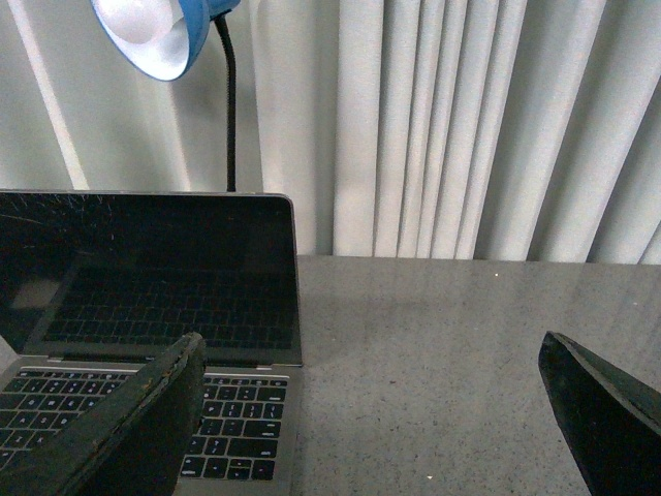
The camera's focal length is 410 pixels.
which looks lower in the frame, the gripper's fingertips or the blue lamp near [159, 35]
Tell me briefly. In the frame, the gripper's fingertips appear lower than the blue lamp near [159, 35].
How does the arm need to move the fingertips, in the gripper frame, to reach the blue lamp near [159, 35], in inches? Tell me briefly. Estimate: 6.1 inches left, 2.2 inches up and 12.4 inches forward.
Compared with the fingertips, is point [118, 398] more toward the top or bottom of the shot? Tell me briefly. Point [118, 398] is closer to the bottom edge than the fingertips.
